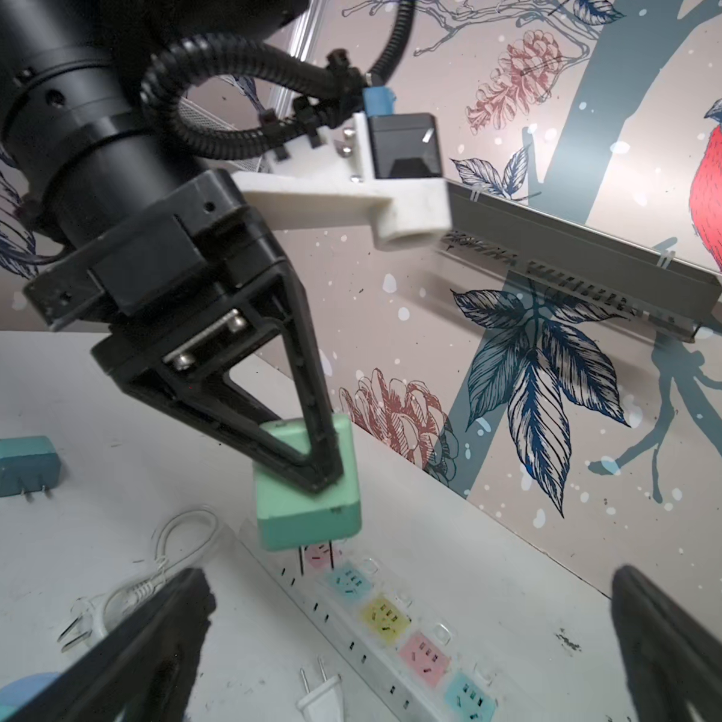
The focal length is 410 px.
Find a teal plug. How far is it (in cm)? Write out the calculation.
Pixel: (23, 464)
Endpoints: (19, 437), (27, 491)
Apparent size = √((27 − 19)² + (491 − 437)²) = 55 px
Real size ≈ 4.4 cm
Depth = focal length × real size / apparent size = 410 × 4.4 / 55 = 32.8 cm
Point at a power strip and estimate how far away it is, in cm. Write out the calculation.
Pixel: (425, 670)
Endpoints: (352, 666), (412, 599)
Apparent size = √((412 − 352)² + (666 − 599)²) = 90 px
Real size ≈ 7.1 cm
Depth = focal length × real size / apparent size = 410 × 7.1 / 90 = 32.3 cm
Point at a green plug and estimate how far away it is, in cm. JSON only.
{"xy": [300, 517], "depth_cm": 15.9}
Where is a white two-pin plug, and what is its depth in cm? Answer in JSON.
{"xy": [328, 693], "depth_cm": 27.0}
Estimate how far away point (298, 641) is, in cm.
32.2
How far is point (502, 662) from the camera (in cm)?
38.7
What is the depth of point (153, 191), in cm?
13.7
